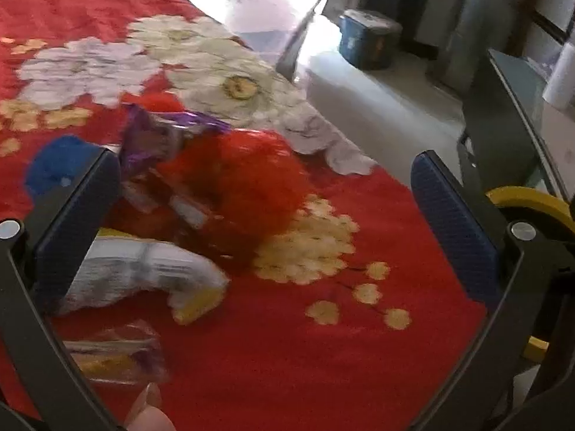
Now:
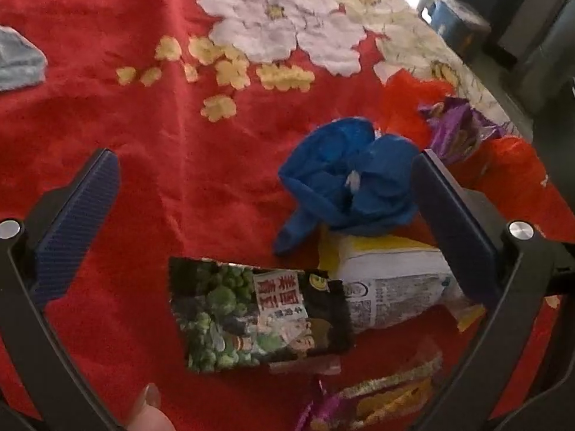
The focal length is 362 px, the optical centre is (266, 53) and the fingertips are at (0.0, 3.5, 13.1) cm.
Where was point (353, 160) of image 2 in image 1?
[61, 166]
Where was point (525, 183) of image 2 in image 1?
[259, 172]
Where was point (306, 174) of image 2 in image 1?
[36, 181]
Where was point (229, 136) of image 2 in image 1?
[11, 166]
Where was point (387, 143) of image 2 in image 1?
[84, 151]
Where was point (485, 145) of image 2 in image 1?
[201, 143]
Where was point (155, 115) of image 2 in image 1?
out of view
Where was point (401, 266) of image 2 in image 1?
[98, 251]
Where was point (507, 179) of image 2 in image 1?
[239, 171]
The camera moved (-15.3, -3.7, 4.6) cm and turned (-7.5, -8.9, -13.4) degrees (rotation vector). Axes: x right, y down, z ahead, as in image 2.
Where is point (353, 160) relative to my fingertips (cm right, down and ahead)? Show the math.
In image 1: (61, 166)
Lens distortion: too large to triangulate
Estimated depth ≈ 17.4 cm
Right of the camera ≈ 4.4 cm
Down from the camera ≈ 5.4 cm
Offset = (right, down, depth) - fingertips = (4.4, 5.4, 17.4) - (0.0, 3.5, 13.1) = (4.4, 1.9, 4.3) cm
Would the fingertips close on that exact spot? no
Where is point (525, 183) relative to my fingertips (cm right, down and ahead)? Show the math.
In image 1: (259, 172)
Lens distortion: too large to triangulate
Estimated depth ≈ 18.0 cm
Right of the camera ≈ 16.9 cm
Down from the camera ≈ 8.5 cm
Offset = (right, down, depth) - fingertips = (16.9, 8.5, 18.0) - (0.0, 3.5, 13.1) = (16.9, 5.0, 4.9) cm
Would the fingertips close on that exact spot? no
